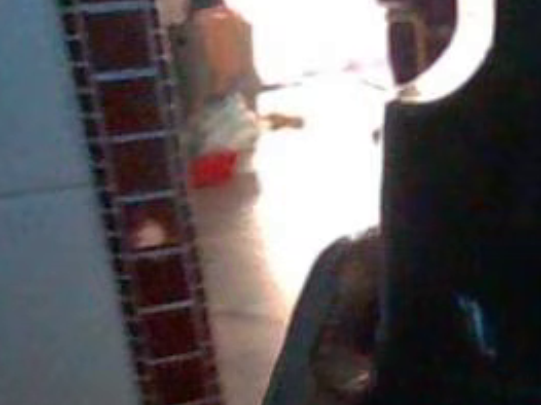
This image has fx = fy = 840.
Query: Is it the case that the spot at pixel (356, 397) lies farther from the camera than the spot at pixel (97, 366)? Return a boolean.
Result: False
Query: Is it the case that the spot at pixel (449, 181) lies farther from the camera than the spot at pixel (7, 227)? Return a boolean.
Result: False
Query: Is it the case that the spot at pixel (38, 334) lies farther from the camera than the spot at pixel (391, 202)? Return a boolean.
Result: True
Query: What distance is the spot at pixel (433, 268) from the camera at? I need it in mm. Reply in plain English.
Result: Depth: 61mm.
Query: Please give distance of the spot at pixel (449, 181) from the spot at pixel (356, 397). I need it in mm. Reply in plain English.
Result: Somewhere around 20mm.
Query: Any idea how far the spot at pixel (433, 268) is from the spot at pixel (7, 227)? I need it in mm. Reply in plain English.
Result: Just about 665mm.
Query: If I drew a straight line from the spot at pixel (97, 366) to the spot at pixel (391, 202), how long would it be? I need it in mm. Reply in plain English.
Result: Approximately 703mm.
